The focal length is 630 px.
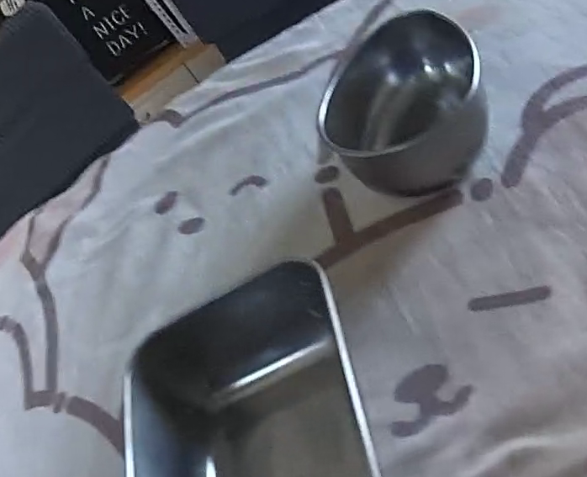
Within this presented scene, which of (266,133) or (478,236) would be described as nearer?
(478,236)

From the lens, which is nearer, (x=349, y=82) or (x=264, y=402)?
(x=264, y=402)

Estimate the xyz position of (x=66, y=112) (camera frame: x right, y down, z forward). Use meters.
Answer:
(-0.341, -0.197, 0.884)

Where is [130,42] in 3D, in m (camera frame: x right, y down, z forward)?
(-0.547, -0.657, 1.962)

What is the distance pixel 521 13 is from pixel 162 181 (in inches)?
10.79

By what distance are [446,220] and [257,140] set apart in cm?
16.7

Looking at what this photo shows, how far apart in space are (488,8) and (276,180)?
0.183m

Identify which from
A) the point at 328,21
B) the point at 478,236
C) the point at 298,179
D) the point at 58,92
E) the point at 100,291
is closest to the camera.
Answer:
the point at 478,236

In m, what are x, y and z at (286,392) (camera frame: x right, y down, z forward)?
(-0.004, 0.070, 0.281)

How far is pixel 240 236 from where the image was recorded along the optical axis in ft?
1.206

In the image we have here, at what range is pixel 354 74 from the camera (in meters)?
0.342

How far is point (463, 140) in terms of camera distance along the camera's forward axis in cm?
28.3

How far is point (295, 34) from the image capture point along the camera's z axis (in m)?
0.492

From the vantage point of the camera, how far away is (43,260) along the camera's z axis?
48.6 cm

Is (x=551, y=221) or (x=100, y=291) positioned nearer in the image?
(x=551, y=221)

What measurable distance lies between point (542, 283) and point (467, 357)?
0.045 meters

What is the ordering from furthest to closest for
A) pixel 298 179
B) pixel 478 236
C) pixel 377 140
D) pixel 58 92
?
pixel 58 92
pixel 298 179
pixel 377 140
pixel 478 236

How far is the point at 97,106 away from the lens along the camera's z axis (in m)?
0.902

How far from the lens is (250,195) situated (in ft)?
1.266

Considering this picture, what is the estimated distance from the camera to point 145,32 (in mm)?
1946

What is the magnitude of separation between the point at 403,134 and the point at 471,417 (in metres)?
0.173

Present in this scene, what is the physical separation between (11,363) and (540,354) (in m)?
0.372

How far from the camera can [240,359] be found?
0.288m
